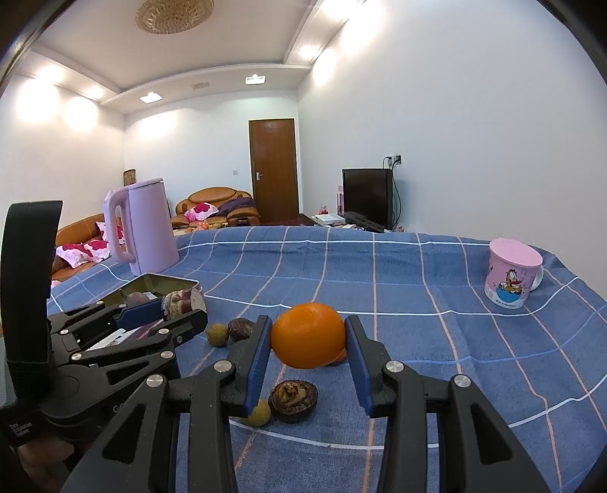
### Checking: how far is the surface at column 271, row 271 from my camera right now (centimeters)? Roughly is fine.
I'd say 43 cm.

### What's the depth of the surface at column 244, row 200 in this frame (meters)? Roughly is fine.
It's roughly 3.54 m from the lens.

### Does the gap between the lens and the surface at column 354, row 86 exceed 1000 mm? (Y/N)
Y

